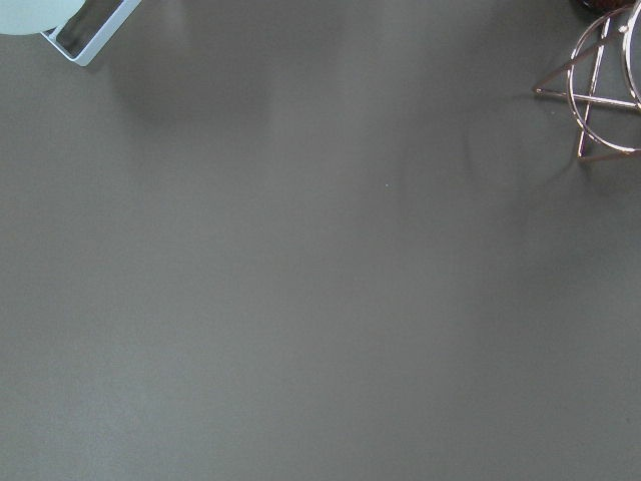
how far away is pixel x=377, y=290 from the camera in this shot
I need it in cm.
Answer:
Approximately 35.9 centimeters.
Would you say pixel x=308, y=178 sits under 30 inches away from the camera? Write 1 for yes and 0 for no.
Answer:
1
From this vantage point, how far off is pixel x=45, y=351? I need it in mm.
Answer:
379 millimeters, roughly.
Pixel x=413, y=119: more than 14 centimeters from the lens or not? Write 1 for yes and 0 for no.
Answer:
1
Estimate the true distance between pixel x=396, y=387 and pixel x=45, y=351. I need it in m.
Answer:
Straight line: 0.285 meters.
